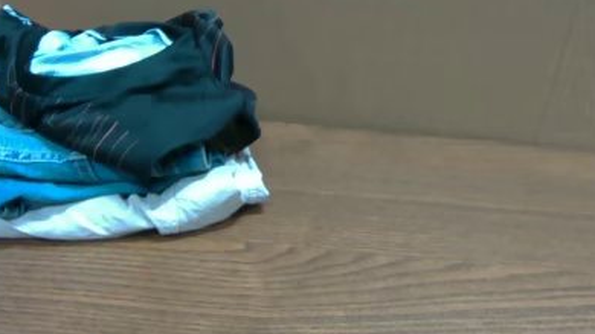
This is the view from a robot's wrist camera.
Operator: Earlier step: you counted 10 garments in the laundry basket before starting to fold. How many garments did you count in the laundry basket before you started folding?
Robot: 10 garments
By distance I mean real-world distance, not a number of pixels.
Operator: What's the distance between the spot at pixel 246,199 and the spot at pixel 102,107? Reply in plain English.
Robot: The spot at pixel 102,107 lies at a distance from the spot at pixel 246,199 of about 0.131 m.
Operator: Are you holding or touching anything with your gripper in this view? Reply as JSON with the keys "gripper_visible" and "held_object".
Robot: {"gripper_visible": false, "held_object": null}
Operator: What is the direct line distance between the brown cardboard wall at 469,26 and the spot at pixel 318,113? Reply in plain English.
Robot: The estimated distance from the spot at pixel 318,113 to the brown cardboard wall at 469,26 is 0.205 m.
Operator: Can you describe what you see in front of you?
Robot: A pile of fabric items, which look like clothes in black, blue and white, sits on the left side of a brown wood-grain surface. The rest of the surface is empty, and a plain brownish vertical surface runs along the back.
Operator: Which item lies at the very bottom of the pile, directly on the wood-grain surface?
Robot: A white folded piece of fabric lies at the bottom of the pile, on the wood-grain surface.
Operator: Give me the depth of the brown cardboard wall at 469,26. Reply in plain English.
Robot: From the viewpoint of this photo, the brown cardboard wall at 469,26 is 0.549 m away.
